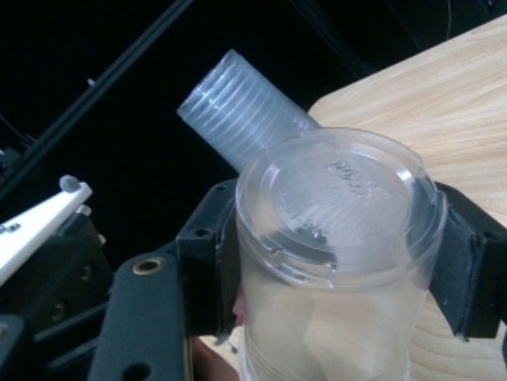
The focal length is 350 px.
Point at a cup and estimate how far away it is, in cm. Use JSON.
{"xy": [341, 202], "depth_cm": 8.9}
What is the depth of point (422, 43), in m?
1.407
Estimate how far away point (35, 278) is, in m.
0.126
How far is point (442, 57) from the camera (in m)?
0.410
